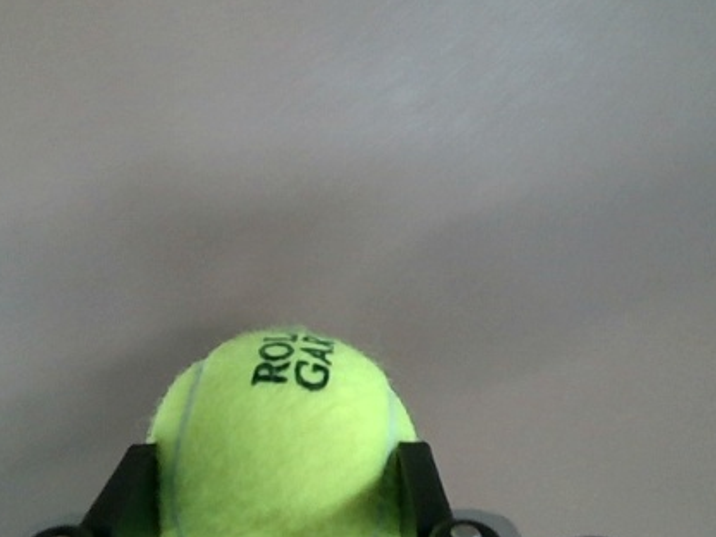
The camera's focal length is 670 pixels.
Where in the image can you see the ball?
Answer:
(279, 479)
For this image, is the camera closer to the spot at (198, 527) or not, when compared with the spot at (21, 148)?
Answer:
Yes
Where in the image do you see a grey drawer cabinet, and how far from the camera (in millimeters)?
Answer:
Grey drawer cabinet not found
